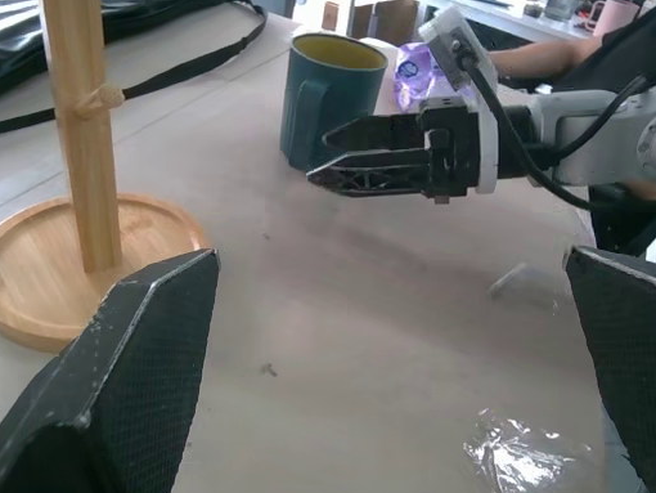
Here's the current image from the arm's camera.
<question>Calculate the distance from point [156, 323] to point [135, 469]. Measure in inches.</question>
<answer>0.7 in.</answer>
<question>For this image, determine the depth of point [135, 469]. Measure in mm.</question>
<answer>66 mm.</answer>
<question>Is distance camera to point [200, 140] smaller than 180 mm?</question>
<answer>No.</answer>
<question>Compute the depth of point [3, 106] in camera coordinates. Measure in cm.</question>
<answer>38.9 cm.</answer>
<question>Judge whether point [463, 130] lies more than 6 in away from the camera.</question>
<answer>Yes.</answer>
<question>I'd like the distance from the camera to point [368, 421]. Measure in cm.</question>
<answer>24.3 cm.</answer>
